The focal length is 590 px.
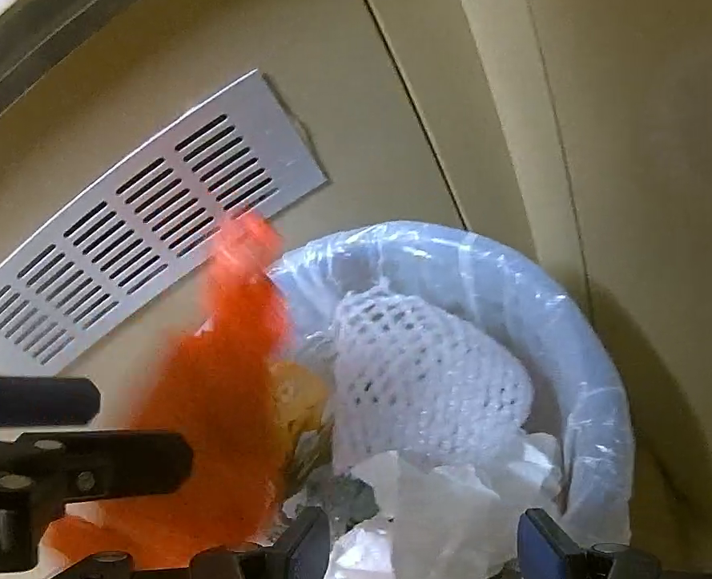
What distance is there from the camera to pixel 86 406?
0.210m

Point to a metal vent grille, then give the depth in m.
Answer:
(135, 223), 0.300 m

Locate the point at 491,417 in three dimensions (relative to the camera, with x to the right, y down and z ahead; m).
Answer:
(0.056, 0.052, 0.240)

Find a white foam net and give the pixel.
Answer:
(424, 375)

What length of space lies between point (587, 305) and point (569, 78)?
0.184 metres

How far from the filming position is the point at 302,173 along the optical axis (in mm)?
317

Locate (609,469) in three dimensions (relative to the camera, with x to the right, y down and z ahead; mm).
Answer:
(91, 64, 196)

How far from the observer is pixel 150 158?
0.918 ft

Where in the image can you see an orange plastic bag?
(216, 416)

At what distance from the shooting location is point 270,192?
0.319m

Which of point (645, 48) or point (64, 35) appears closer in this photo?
point (645, 48)

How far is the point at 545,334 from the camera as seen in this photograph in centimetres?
25.6

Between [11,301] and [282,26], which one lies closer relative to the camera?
[282,26]

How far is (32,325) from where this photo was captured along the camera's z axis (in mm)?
313

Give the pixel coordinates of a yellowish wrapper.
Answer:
[296, 392]

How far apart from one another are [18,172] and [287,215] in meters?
0.149

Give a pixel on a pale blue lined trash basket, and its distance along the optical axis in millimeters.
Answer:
(576, 336), 236 millimeters

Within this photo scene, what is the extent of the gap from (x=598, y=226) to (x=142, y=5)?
235 millimetres

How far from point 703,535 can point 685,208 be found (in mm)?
245

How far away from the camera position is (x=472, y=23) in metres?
0.285

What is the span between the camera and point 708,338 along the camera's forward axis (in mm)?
209
